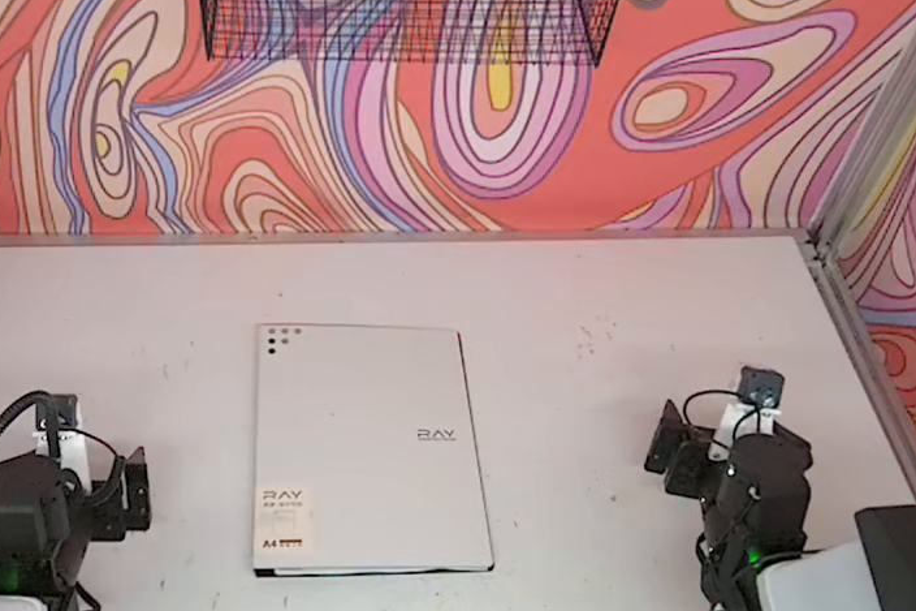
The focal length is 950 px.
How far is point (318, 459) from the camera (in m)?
1.01
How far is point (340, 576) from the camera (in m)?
0.94
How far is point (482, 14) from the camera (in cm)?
105.2
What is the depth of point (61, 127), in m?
1.15
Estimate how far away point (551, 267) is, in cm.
123.2
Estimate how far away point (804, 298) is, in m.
1.20
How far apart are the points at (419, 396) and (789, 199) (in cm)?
59.6
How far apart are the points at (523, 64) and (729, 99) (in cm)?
25.6
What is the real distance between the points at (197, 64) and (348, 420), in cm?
44.1
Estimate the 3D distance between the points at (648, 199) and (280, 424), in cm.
58.7
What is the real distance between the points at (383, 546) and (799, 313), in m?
0.63
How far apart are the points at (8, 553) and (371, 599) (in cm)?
35.5
